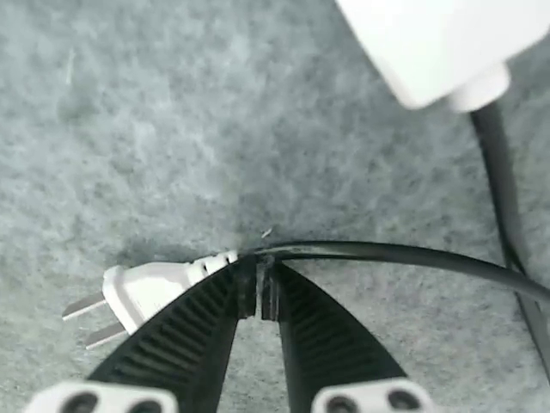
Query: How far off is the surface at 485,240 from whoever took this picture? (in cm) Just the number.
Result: 11.1
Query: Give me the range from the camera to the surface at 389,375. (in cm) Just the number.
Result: 8.1
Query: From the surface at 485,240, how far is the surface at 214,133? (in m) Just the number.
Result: 0.081
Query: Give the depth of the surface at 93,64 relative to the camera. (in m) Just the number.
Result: 0.087
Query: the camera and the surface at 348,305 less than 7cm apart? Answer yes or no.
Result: No
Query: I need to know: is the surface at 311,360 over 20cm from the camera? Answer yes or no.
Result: No
